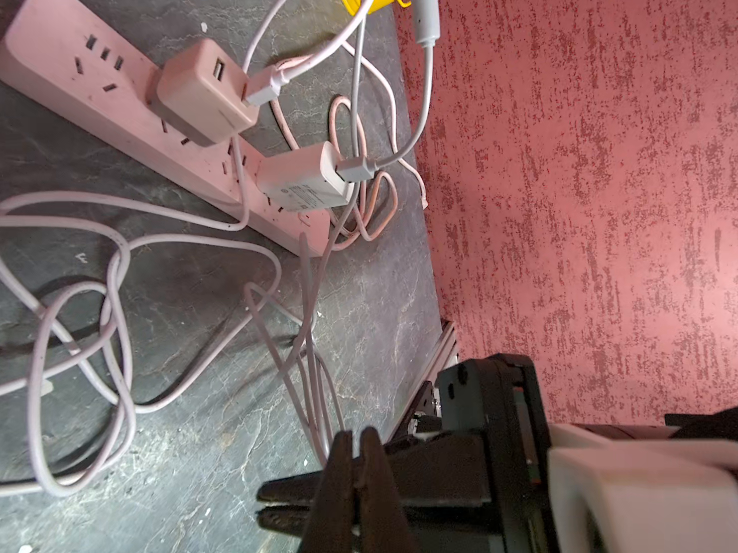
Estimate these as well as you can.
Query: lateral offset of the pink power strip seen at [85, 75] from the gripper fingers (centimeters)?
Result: Left 12.8 cm
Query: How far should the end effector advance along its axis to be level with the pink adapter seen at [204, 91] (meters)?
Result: 0.122 m
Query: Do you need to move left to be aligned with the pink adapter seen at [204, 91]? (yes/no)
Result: Yes
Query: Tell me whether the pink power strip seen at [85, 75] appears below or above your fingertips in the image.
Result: Above
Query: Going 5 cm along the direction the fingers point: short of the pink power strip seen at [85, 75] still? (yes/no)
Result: Yes
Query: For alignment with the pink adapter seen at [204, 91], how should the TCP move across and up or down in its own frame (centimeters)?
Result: Left 7.5 cm; up 8.0 cm
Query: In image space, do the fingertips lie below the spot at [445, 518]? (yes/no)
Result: No
